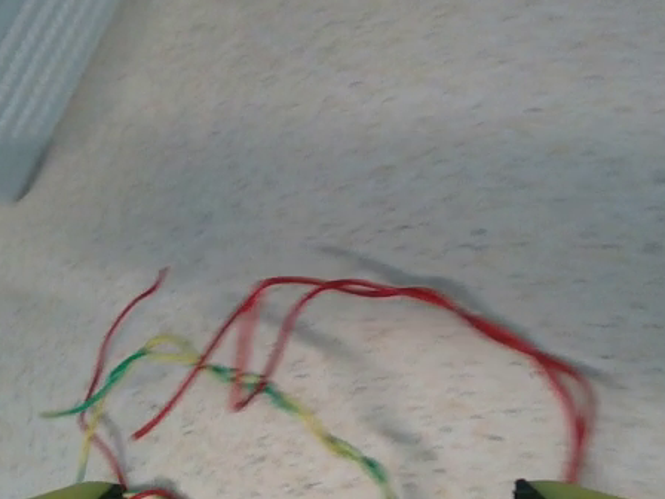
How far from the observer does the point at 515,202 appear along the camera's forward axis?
0.907 feet

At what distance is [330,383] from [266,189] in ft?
0.432

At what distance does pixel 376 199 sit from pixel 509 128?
0.075 metres

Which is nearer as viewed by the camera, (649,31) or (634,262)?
(634,262)

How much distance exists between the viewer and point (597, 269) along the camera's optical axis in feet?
0.807

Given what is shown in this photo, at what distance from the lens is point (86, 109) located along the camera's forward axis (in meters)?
0.485

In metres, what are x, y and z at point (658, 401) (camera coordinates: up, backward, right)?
(-0.056, -0.214, 0.120)

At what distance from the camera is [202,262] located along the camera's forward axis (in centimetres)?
34.7

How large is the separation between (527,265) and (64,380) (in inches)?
11.13

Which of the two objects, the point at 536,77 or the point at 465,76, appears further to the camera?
the point at 465,76

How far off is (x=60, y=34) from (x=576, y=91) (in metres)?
0.396

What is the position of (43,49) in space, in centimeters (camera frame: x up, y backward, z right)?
(15.7, -45.9, -22.8)

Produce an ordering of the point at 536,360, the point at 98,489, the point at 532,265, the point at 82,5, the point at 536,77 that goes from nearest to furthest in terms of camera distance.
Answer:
the point at 98,489 < the point at 536,360 < the point at 532,265 < the point at 536,77 < the point at 82,5

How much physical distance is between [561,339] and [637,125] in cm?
10.5

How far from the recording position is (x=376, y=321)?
280mm

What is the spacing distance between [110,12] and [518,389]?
1.565 ft

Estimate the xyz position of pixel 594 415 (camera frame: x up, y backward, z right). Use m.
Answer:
(-0.063, -0.221, 0.100)

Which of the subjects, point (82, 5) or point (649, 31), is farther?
point (82, 5)

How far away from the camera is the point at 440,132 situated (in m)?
0.314

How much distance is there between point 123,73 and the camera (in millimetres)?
483

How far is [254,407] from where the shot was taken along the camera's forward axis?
0.287m

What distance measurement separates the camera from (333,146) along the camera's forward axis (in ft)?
1.126

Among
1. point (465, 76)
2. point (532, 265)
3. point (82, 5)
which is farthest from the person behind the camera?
point (82, 5)
